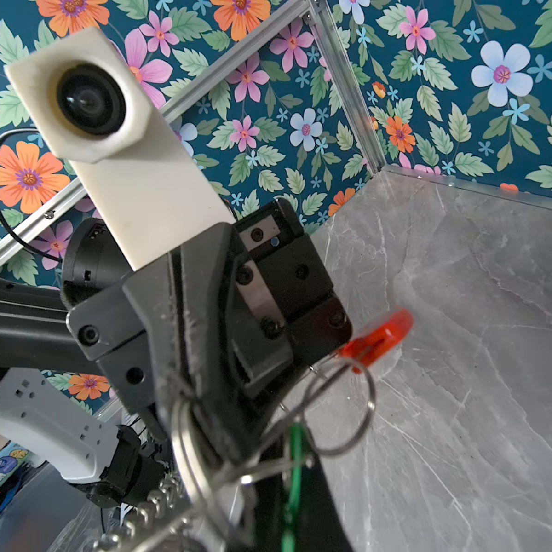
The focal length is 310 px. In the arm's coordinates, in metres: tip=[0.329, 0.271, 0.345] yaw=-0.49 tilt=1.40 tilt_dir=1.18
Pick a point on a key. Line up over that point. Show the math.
Key: at (295, 459)
Where the gripper would land: (282, 445)
Error right in the image ≈ 0.010 m
Error up in the image ≈ -0.010 m
Image right, in the arm's axes = (cos(yaw), sin(yaw)) = (cos(-0.49), sin(-0.49)) = (0.882, -0.471)
Image up, in the arm's axes = (-sin(yaw), cos(yaw)) = (0.471, 0.882)
Move = error right × image right + error up × image up = 0.010 × (0.882, -0.471) + (-0.010) × (0.471, 0.882) = (0.004, -0.014) m
Goal = tip + move = (0.329, 0.271) + (0.004, -0.014) = (0.333, 0.257) m
Length of the move = √(0.004² + (-0.014)²) = 0.015 m
Lined up before moving (within 0.02 m)? 0.015 < 0.02, so yes
